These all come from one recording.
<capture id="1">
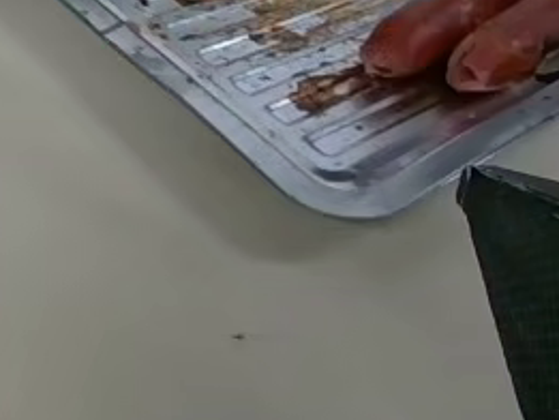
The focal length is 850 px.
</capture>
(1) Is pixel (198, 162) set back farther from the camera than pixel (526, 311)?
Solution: yes
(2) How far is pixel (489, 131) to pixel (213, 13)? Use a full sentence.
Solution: distance from pixel (489, 131) to pixel (213, 13) is roughly 0.07 m
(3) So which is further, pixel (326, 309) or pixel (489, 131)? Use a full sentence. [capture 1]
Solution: Of pixel (326, 309) and pixel (489, 131), the more remote from the camera is pixel (489, 131).
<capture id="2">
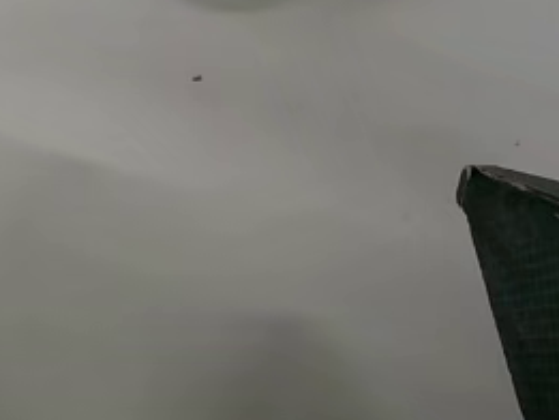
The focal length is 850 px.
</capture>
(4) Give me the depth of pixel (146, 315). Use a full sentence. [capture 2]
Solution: The camera depth at pixel (146, 315) is 0.12 m.
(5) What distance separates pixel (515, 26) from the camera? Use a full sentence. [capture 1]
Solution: The camera is separated from pixel (515, 26) by 0.22 m.
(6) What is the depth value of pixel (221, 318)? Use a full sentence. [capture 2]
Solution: Measured from the camera, pixel (221, 318) is 0.12 m away.
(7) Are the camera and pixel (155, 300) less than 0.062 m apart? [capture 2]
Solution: no
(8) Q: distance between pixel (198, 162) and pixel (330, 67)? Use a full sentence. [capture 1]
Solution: Measured point to point, pixel (198, 162) and pixel (330, 67) are 0.05 m apart.
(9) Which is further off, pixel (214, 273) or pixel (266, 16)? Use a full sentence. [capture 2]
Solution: Of the pair pixel (214, 273) and pixel (266, 16), the one farther out is pixel (266, 16).
